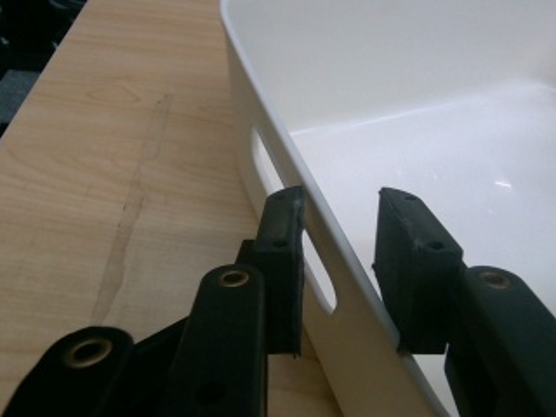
Question: Compute the depth of the point at (19, 26) in camera coordinates. Answer in a sentence.
Answer: Looking through the camera, the point at (19, 26) is about 119.7 centimeters away.

Question: camera to the point at (51, 92) distance pls
Answer in a sentence.
Answer: The z-distance from the camera to the point at (51, 92) is 23.6 centimeters.

Question: From the camera's point of view, is the point at (237, 197) or the point at (190, 297) farther away? Answer in a sentence.
Answer: Of the pair the point at (190, 297) and the point at (237, 197), the one farther out is the point at (237, 197).

Question: For this image, is the point at (59, 320) less than 28 centimeters away from the camera? Reply YES or NO.
Answer: YES

Question: Compute the depth of the point at (271, 82) in camera coordinates. Answer in a sentence.
Answer: The estimated depth of the point at (271, 82) from the camera is 20.7 centimeters.

Question: Give the 3D distance separating the point at (271, 82) and the point at (190, 297). Answer in a sentence.
Answer: The straight-line distance between the point at (271, 82) and the point at (190, 297) is 12.1 centimeters.

Question: Depth estimate for the point at (51, 252), please. Answer in a sentence.
Answer: From the viewpoint of this photo, the point at (51, 252) is 18.1 centimeters away.

